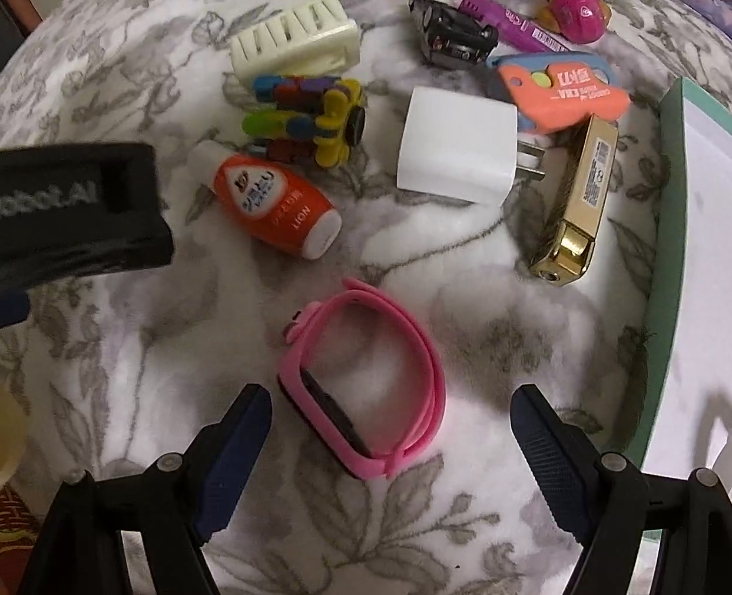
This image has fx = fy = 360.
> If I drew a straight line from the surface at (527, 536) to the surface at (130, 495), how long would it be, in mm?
132
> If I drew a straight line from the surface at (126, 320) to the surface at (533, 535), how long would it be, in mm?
191
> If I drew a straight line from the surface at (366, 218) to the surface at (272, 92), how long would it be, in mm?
62
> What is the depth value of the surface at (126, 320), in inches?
5
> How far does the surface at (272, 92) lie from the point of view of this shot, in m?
0.12
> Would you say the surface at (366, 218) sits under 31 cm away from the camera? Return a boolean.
true
